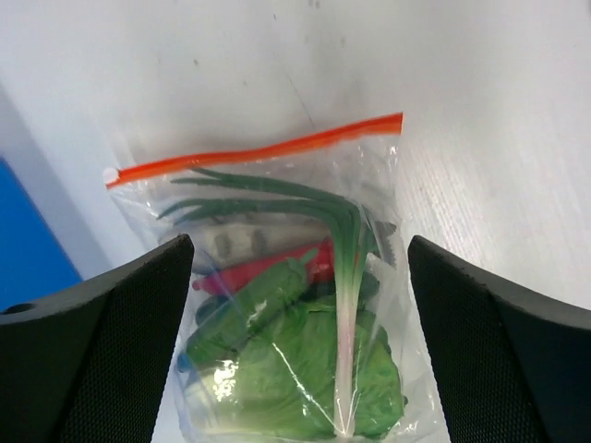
Query: Nearer to camera: the spot at pixel 458,144, or the spot at pixel 91,195?
Result: spot at pixel 458,144
Query: For the spot at pixel 275,377 and the spot at pixel 122,110, which is farther from the camera?
Result: spot at pixel 122,110
Query: For this photo, is the spot at pixel 84,200 or the spot at pixel 421,81 closer to the camera?
Result: spot at pixel 421,81
Query: How far is the spot at pixel 367,194 from where the picture was taken (cm)? Round it. Number only.
Result: 31
Query: What is the Euclidean distance between the spot at pixel 122,110 and the spot at pixel 421,81 (cm)? Round it. Number only.
Result: 27
